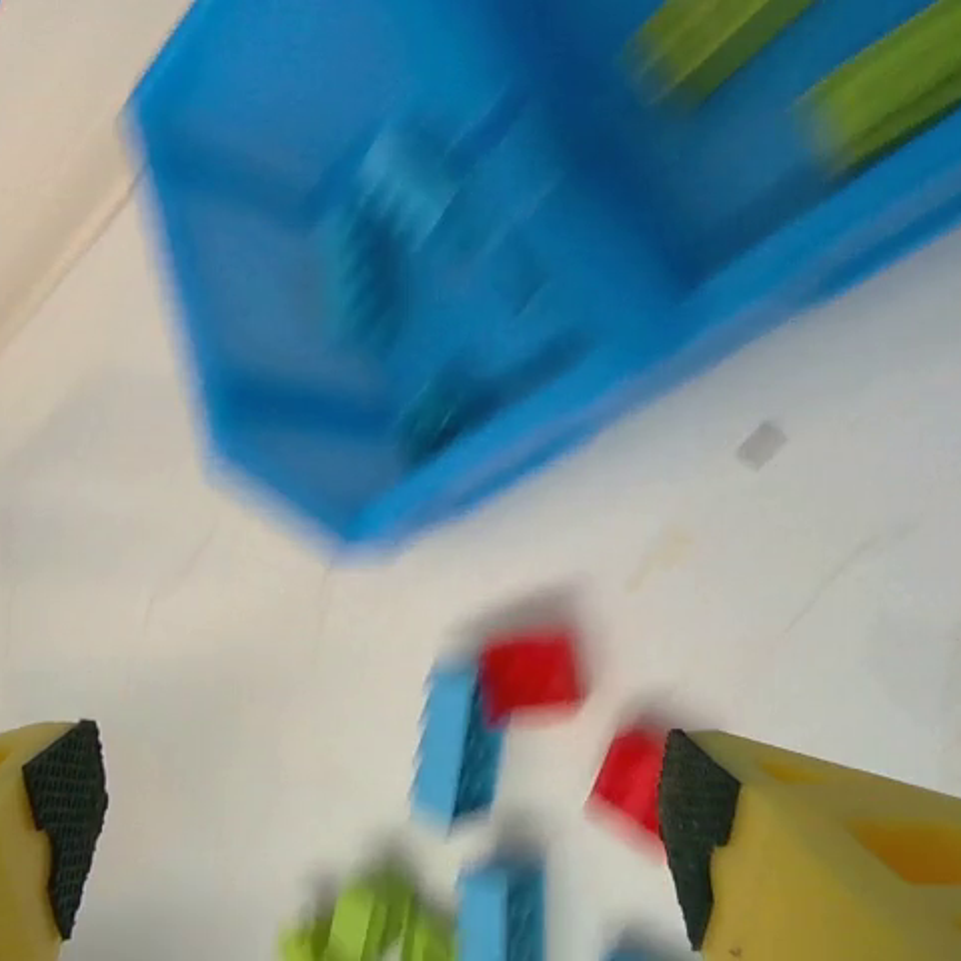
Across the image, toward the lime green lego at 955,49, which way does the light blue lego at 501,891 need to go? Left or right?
Right.

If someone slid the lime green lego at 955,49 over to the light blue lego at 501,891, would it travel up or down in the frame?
Down.

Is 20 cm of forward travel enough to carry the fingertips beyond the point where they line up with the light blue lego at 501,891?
Yep.

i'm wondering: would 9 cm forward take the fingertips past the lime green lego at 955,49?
Nope.

